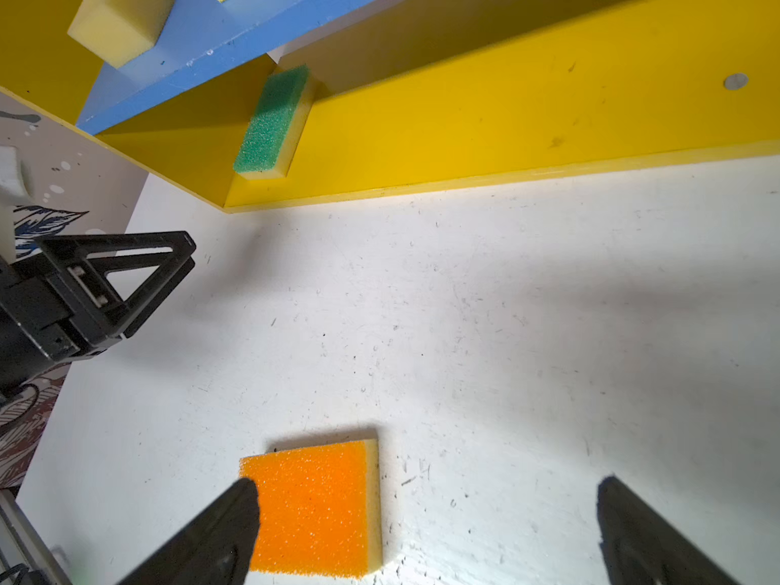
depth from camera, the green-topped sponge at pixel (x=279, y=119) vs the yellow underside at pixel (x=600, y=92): farther
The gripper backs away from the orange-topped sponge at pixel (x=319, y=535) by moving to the right.
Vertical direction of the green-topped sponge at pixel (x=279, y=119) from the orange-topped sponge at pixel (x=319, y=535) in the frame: up
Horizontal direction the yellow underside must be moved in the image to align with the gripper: left.
